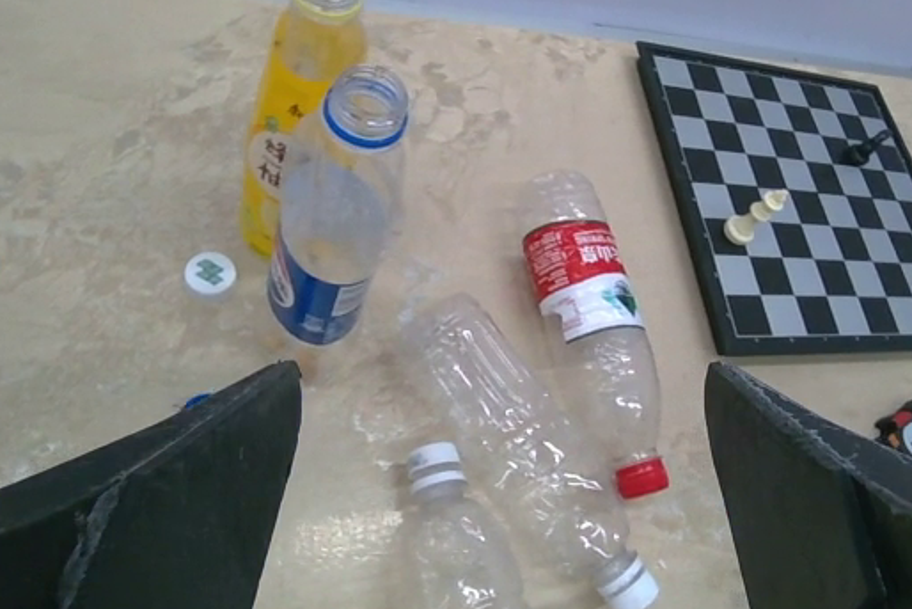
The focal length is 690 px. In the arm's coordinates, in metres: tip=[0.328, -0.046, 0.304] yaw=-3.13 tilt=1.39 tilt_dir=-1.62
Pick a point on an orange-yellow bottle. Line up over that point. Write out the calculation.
Orange-yellow bottle: pixel (320, 34)
Going straight down, the gripper lands at: (340, 559)
Offset right in the image ≈ -0.057 m
Offset up in the image ≈ 0.183 m
Image right, in the arm's axes = (cos(yaw), sin(yaw)) = (cos(-3.13), sin(-3.13)) = (-1.000, -0.012)
Image up, in the arm's axes = (-sin(yaw), cos(yaw)) = (0.012, -1.000)
Move = offset right × image right + offset up × image up = -0.057 × (-1.000, -0.012) + 0.183 × (0.012, -1.000) = (0.059, -0.182) m
Goal = tip + move = (0.328, -0.046) + (0.059, -0.182) = (0.387, -0.228) m
Distance to move = √(0.059² + (-0.182)²) = 0.191 m
Lined up before moving (within 0.02 m)? 0.191 ≥ 0.02, so no
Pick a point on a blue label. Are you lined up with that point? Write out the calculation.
Blue label: pixel (316, 309)
Going straight down, the gripper lands at: (340, 559)
Offset right in the image ≈ -0.036 m
Offset up in the image ≈ 0.095 m
Image right, in the arm's axes = (cos(yaw), sin(yaw)) = (cos(-3.13), sin(-3.13)) = (-1.000, -0.012)
Image up, in the arm's axes = (-sin(yaw), cos(yaw)) = (0.012, -1.000)
Move = offset right × image right + offset up × image up = -0.036 × (-1.000, -0.012) + 0.095 × (0.012, -1.000) = (0.037, -0.095) m
Goal = tip + move = (0.328, -0.046) + (0.037, -0.095) = (0.365, -0.141) m
Distance to move = √(0.037² + (-0.095)²) = 0.102 m
Lined up (within 0.02 m)? 0.102 ≥ 0.02, so no
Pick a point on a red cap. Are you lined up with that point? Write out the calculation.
Red cap: pixel (639, 478)
Going straight down, the gripper lands at: (340, 559)
Offset right in the image ≈ 0.169 m
Offset up in the image ≈ 0.049 m
Image right, in the arm's axes = (cos(yaw), sin(yaw)) = (cos(-3.13), sin(-3.13)) = (-1.000, -0.012)
Image up, in the arm's axes = (-sin(yaw), cos(yaw)) = (0.012, -1.000)
Move = offset right × image right + offset up × image up = 0.169 × (-1.000, -0.012) + 0.049 × (0.012, -1.000) = (-0.168, -0.051) m
Goal = tip + move = (0.328, -0.046) + (-0.168, -0.051) = (0.160, -0.097) m
Distance to move = √((-0.168)² + (-0.051)²) = 0.176 m
Lined up (within 0.02 m)? 0.176 ≥ 0.02, so no
